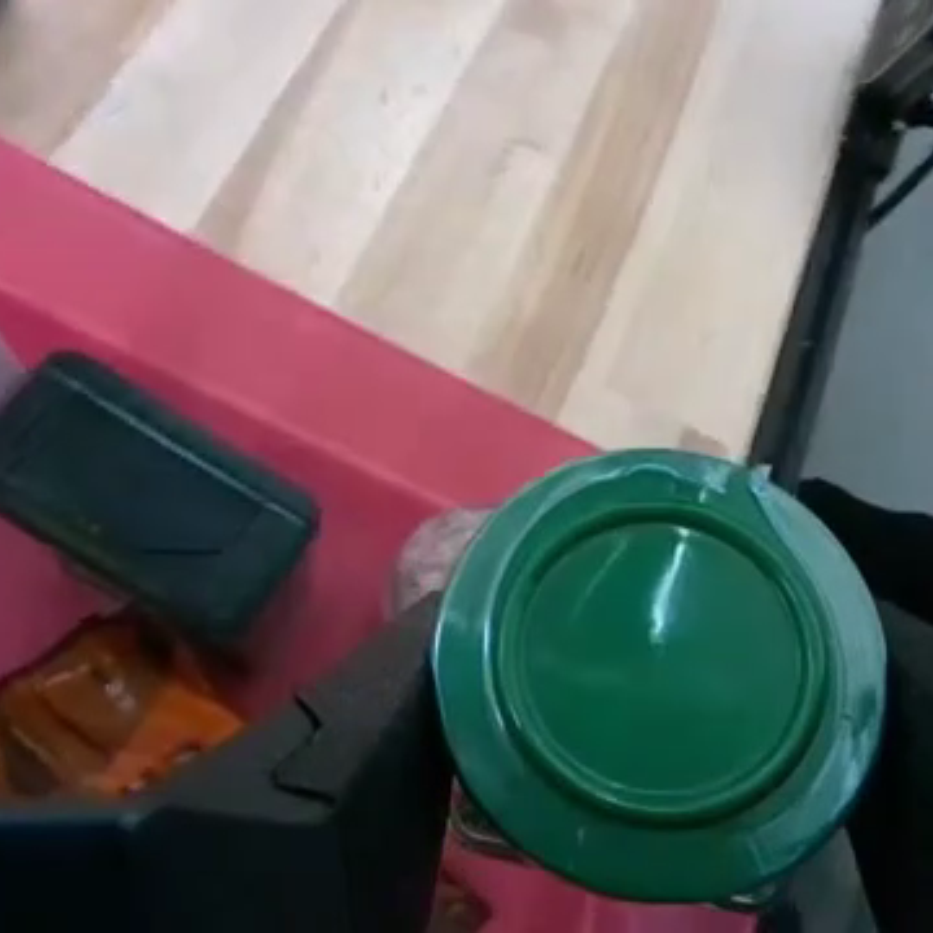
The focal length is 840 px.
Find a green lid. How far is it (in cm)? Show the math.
Location: (662, 638)
Opposite edges: (436, 676), (882, 676)
Size in the image = 882 − 436 = 446 px
Physical size ≈ 4.3 cm
Distance from the camera = focal length × physical size ÷ size in the image = 840 × 4.3 ÷ 446 = 8.1 cm
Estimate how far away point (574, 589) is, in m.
0.08
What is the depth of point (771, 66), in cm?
31.9
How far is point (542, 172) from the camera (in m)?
0.28
